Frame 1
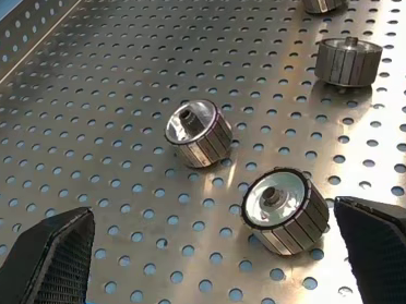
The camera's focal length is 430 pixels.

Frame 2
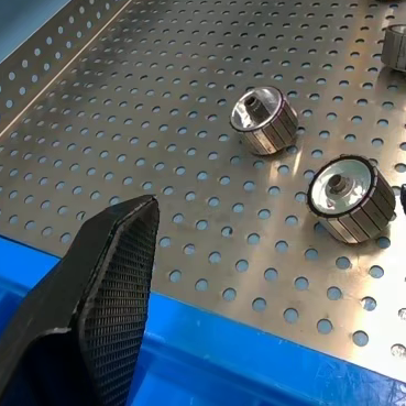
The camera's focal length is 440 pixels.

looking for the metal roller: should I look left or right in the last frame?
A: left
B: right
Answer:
B
